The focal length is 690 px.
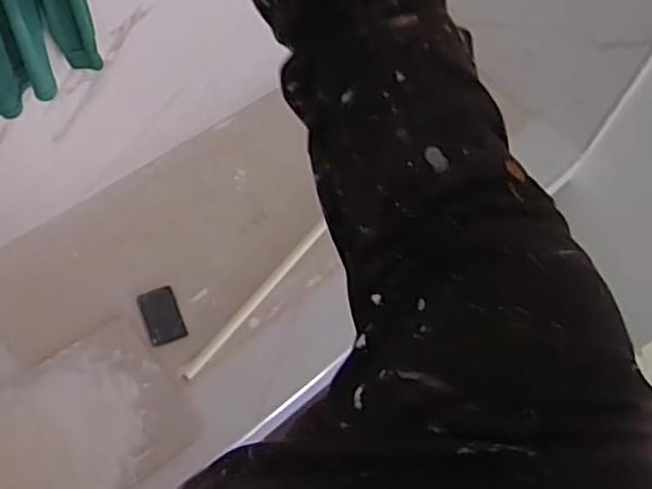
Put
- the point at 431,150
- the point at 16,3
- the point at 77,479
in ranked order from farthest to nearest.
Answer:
the point at 77,479 → the point at 16,3 → the point at 431,150

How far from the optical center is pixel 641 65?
4.917ft

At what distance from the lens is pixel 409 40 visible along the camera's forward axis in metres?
0.310

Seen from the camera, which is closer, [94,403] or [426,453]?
[426,453]

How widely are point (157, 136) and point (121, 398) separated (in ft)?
1.770

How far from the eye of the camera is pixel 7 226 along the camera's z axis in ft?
4.410

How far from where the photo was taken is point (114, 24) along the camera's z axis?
48.85 inches

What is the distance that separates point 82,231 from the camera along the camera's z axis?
1.449m

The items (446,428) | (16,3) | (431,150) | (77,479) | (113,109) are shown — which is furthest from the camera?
(113,109)

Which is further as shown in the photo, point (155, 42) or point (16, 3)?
point (155, 42)

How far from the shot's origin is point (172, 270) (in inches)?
58.61

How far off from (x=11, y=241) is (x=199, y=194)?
386mm

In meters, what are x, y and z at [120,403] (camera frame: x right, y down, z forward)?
(-0.388, 0.300, 1.297)

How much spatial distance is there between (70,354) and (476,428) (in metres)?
1.244

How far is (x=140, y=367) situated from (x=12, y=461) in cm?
27.0

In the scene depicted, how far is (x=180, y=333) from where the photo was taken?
1379 millimetres

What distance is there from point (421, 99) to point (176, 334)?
3.783 ft

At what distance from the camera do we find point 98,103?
1328mm

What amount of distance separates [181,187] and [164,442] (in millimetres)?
536

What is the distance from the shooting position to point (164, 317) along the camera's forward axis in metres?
1.391

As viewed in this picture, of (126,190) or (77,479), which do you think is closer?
(77,479)

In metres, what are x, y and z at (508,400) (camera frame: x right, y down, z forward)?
(0.060, 0.051, 0.227)

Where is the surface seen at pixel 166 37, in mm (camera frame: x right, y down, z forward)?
(-301, -391, 1302)
